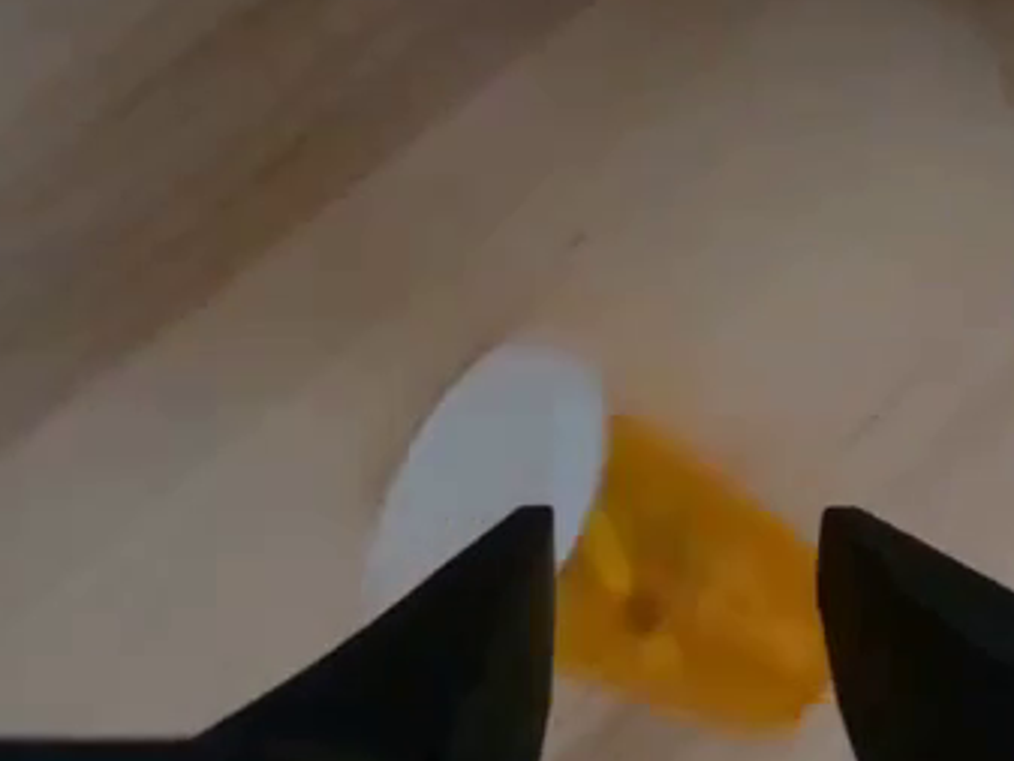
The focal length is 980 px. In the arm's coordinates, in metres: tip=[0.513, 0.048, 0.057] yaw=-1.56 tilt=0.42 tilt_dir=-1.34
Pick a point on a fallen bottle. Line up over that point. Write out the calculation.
Fallen bottle: pixel (678, 594)
Where the gripper would land: (526, 417)
Offset right in the picture: about 0.027 m
Offset up in the picture: about -0.035 m
Picture right, in the arm's axes = (cos(yaw), sin(yaw)) = (cos(-1.56), sin(-1.56)) = (0.011, -1.000)
Picture up, in the arm's axes = (-sin(yaw), cos(yaw)) = (1.000, 0.011)
Move = offset right * picture right + offset up * picture up = 0.027 * (0.011, -1.000) + (-0.035) * (1.000, 0.011) = (-0.035, -0.027) m
Goal = tip + move = (0.513, 0.048) + (-0.035, -0.027) = (0.478, 0.021) m
Distance to move = sqrt((-0.035)^2 + (-0.027)^2) = 0.044 m
Lined up to begin with (within 0.02 m)? 0.044 >= 0.02, so no
